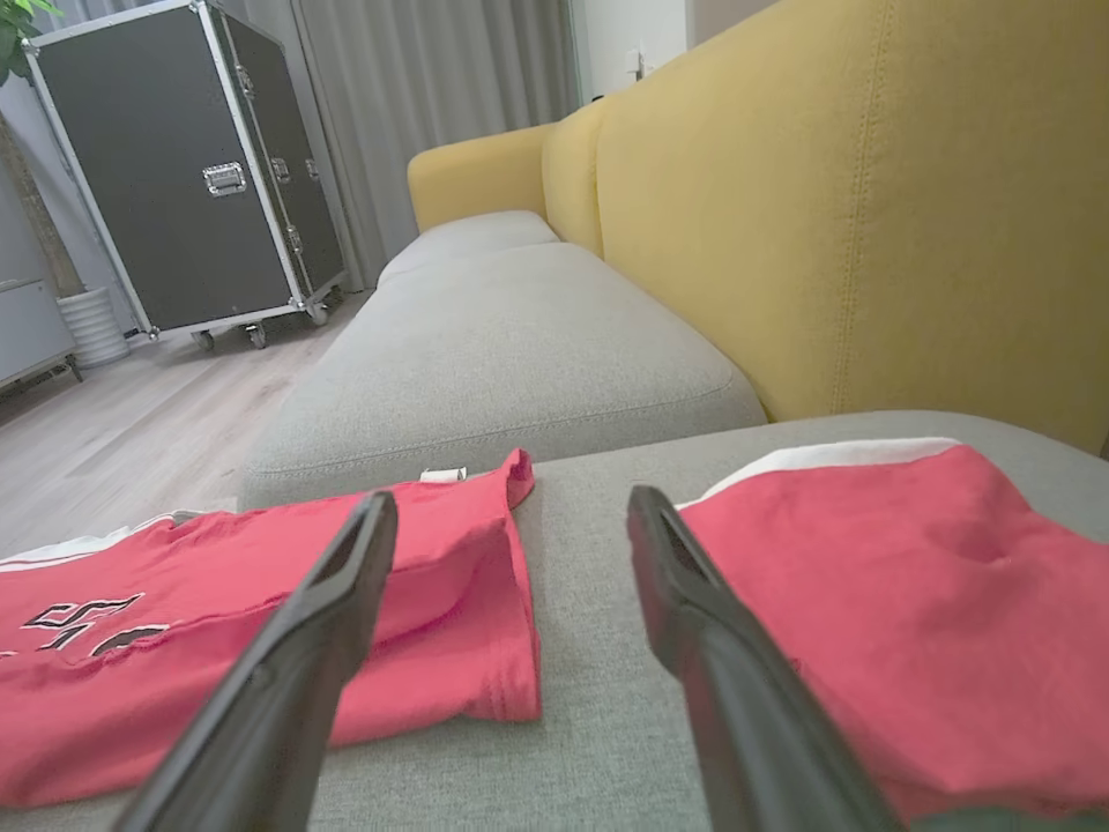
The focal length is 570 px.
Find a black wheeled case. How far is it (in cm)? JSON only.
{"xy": [193, 175], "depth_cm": 220.4}
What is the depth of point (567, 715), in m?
0.20
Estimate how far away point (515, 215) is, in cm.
223.4
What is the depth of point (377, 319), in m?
0.94
